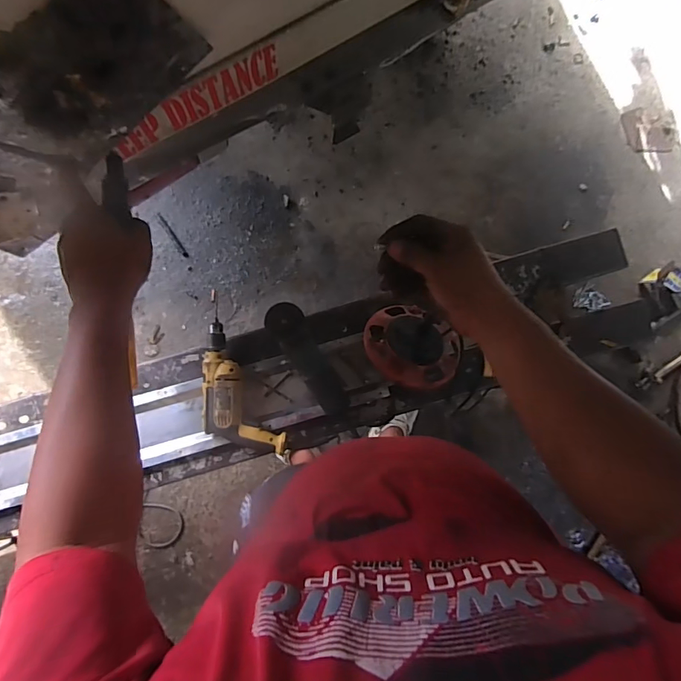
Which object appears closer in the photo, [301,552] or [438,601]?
[438,601]

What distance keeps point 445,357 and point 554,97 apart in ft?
3.672

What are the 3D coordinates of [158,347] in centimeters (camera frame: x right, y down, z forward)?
(-59.4, 2.3, 142.9)

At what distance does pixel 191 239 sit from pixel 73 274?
104.8 centimetres

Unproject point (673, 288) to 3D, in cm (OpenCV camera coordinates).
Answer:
(103.5, -16.0, 150.0)

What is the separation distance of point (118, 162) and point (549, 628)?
0.566 m

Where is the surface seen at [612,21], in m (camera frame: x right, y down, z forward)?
(0.867, -1.023, 1.564)

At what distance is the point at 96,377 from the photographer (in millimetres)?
414

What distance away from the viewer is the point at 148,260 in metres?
0.482

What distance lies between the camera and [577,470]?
42.4 cm

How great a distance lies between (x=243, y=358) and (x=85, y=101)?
0.576 meters

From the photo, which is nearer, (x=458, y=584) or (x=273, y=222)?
(x=458, y=584)

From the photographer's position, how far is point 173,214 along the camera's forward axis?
1.440m

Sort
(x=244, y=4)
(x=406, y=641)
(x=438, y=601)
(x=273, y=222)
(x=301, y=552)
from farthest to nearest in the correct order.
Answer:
(x=273, y=222), (x=244, y=4), (x=301, y=552), (x=438, y=601), (x=406, y=641)

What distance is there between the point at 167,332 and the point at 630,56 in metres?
1.750

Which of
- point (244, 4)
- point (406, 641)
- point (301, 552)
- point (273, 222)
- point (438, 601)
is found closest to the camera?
point (406, 641)

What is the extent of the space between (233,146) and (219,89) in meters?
0.993

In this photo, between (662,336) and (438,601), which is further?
(662,336)

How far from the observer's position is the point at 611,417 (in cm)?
41.5

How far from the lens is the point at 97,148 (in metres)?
0.526

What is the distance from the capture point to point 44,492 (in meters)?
0.351

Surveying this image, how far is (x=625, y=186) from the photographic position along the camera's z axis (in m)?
1.570

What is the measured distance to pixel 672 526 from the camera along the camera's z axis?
37.6cm
